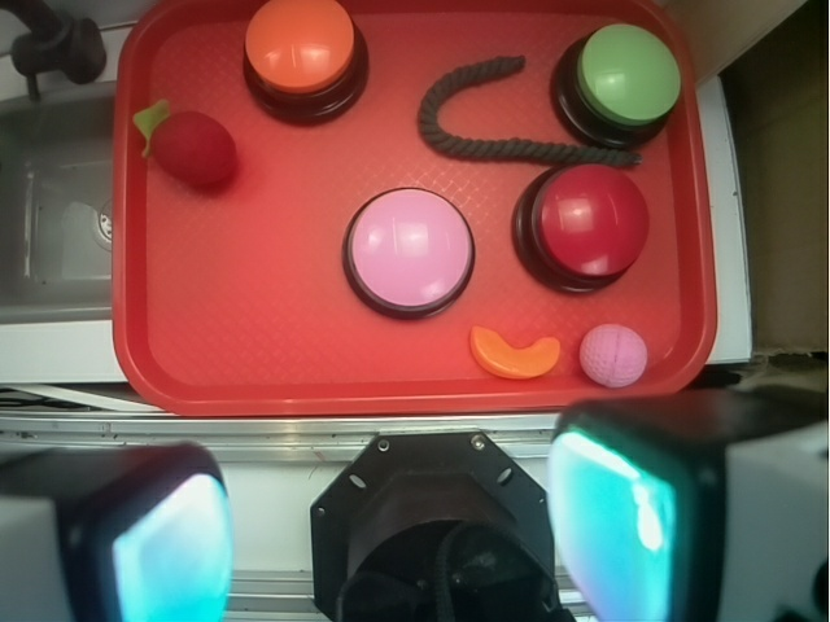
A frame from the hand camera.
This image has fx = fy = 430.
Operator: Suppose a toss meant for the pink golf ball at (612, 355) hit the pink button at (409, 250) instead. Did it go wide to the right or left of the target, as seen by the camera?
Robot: left
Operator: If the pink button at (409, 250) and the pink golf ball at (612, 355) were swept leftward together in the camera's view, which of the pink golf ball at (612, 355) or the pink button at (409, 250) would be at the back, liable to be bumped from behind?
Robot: the pink golf ball
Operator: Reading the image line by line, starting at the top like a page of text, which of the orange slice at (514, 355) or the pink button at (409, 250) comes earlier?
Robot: the pink button
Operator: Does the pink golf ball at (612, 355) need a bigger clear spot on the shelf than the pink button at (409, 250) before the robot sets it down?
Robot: no
